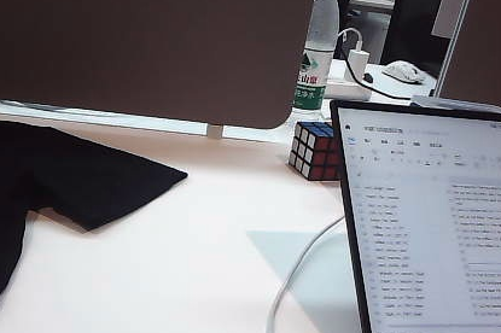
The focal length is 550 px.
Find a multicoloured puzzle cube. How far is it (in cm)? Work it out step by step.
Position in the image: (314, 151)
Edge pixels: (313, 121), (313, 180)
Size in pixels = 180 - 121 = 59 px
Real size ≈ 7.5 cm
Distance from the camera = focal length × real size / size in pixels = 550 × 7.5 / 59 = 69.9 cm
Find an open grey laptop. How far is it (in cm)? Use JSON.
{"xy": [469, 270], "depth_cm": 39.9}
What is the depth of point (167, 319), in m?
0.404
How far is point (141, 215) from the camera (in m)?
0.542
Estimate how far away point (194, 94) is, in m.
0.743
